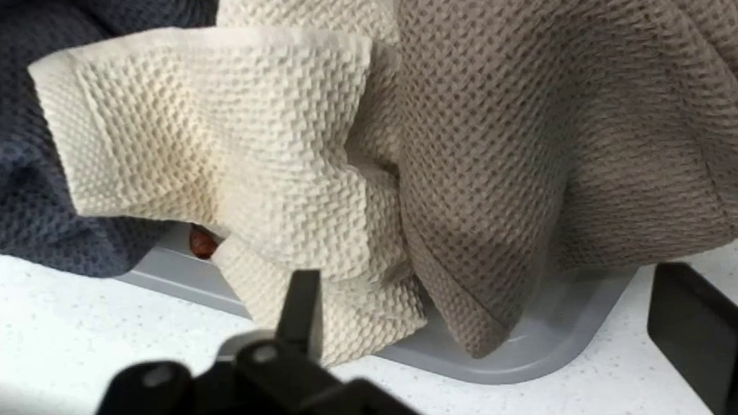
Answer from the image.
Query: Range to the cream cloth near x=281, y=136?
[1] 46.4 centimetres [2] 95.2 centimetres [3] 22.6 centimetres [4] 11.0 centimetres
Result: 3
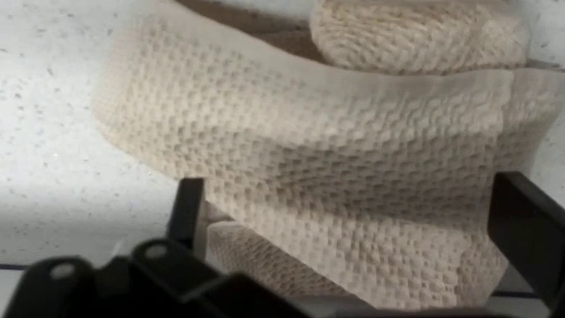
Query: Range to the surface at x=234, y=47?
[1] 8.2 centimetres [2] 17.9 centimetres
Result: 2
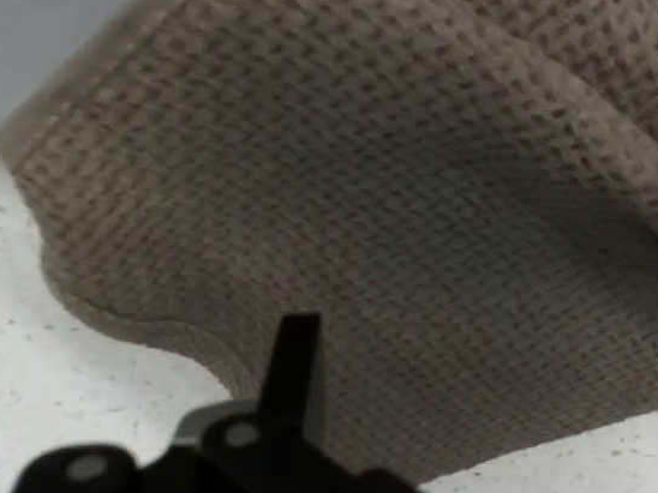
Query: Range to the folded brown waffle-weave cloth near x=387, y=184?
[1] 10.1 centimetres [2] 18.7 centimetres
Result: 2
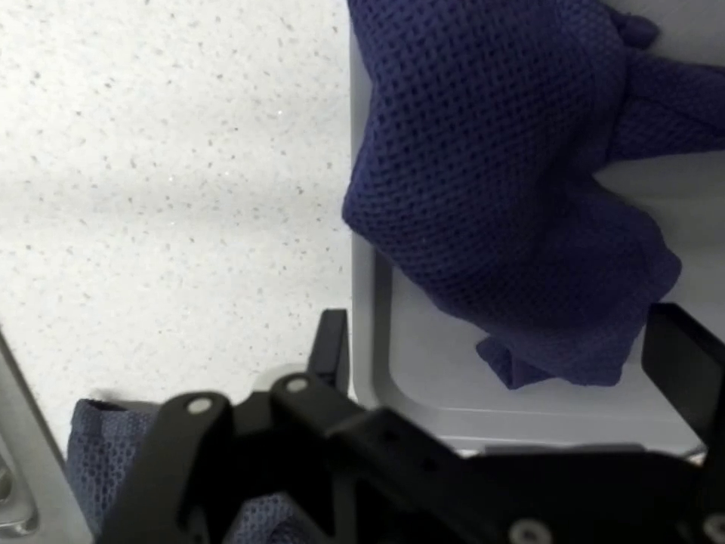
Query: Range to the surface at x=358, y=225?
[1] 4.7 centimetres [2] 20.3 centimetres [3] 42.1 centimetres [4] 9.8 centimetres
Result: 2
